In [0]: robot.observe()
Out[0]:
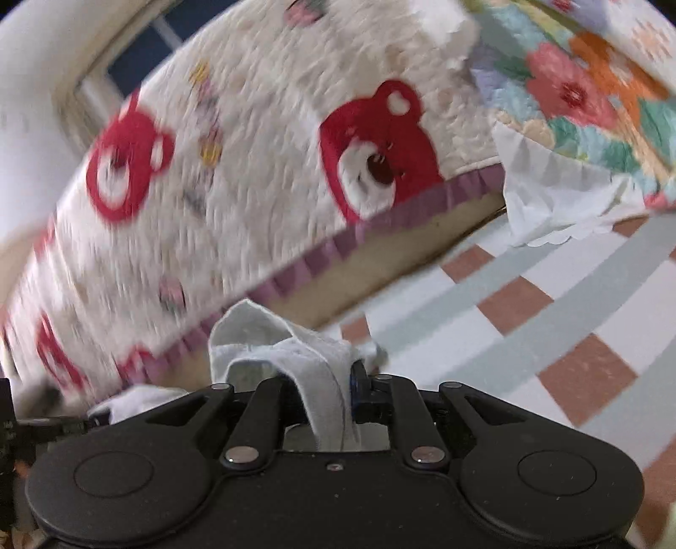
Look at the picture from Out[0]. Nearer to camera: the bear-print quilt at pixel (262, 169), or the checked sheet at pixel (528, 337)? The checked sheet is the nearer one.
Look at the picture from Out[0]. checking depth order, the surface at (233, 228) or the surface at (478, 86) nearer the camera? The surface at (478, 86) is in front.
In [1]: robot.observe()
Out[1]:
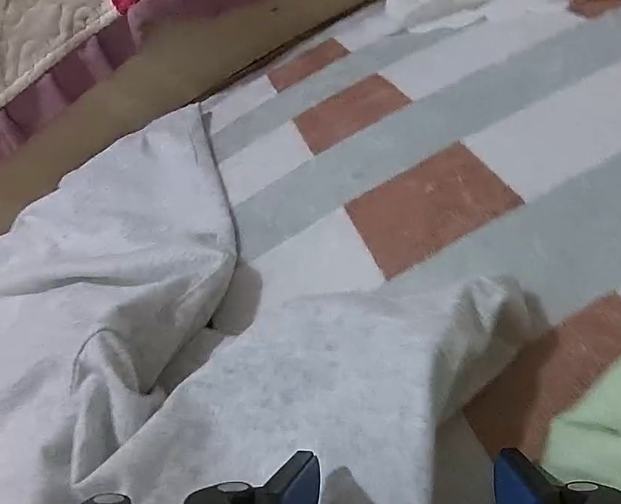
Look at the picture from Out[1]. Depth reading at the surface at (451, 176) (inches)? Maybe 11 in.
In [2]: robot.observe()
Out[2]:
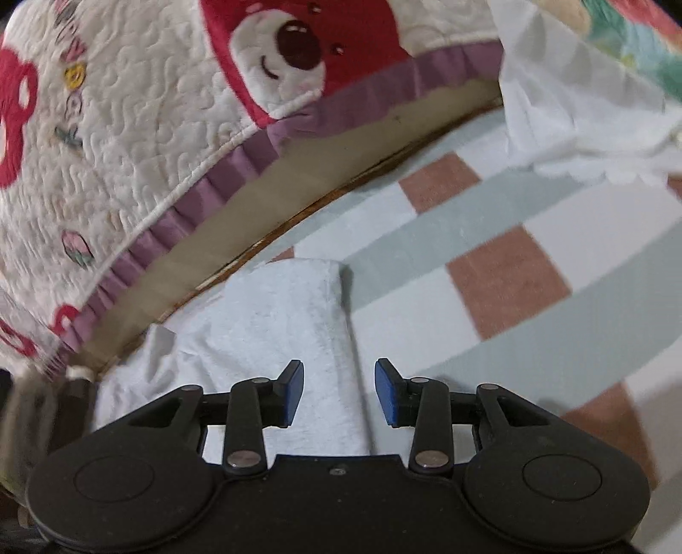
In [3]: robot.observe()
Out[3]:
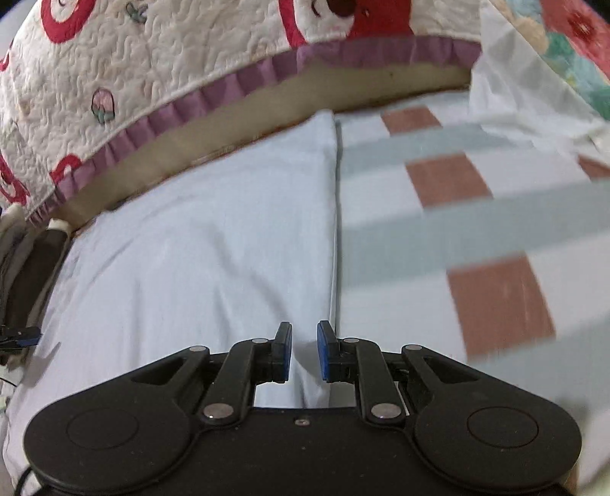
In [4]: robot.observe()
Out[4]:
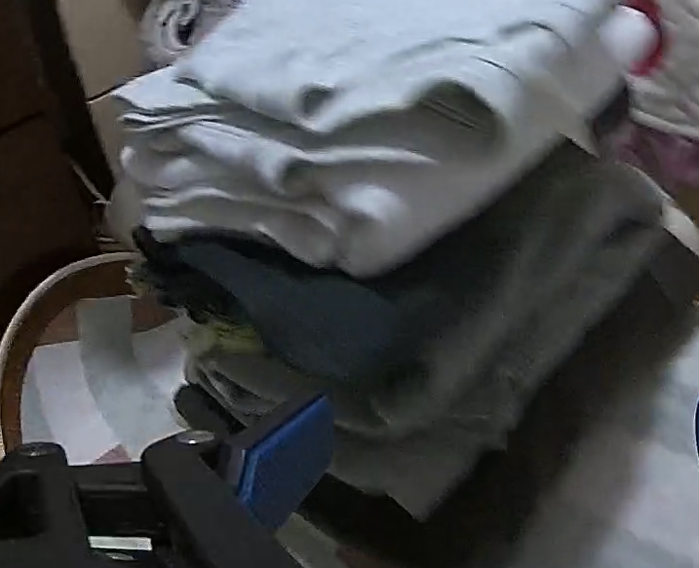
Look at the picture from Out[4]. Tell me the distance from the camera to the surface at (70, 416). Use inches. 26 in or so.
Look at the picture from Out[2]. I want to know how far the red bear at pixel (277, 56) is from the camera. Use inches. The depth is 8 in.
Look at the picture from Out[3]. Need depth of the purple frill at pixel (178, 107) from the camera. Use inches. I'd estimate 15 in.
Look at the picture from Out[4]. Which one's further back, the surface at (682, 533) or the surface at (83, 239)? That would be the surface at (83, 239).
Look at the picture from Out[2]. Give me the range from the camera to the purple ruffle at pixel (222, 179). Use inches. 13 in, roughly.
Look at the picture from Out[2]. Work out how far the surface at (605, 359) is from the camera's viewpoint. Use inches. Depth: 5 in.
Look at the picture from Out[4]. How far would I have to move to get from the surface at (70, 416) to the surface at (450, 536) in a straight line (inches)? 17 in
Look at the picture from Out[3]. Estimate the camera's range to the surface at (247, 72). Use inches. The surface at (247, 72) sits about 13 in away.
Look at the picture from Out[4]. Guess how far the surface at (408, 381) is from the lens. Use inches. Estimated at 13 in.
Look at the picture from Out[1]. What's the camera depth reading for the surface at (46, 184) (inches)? About 22 in.
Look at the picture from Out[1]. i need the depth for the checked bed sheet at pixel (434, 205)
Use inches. Estimated at 10 in.
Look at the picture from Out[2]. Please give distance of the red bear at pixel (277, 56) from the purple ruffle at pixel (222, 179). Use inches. Just about 6 in.
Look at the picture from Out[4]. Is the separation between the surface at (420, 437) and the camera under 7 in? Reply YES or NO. NO.
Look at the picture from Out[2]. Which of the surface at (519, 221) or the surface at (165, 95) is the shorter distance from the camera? Closer: the surface at (519, 221)
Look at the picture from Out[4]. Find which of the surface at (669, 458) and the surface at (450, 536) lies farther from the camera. It would be the surface at (669, 458).
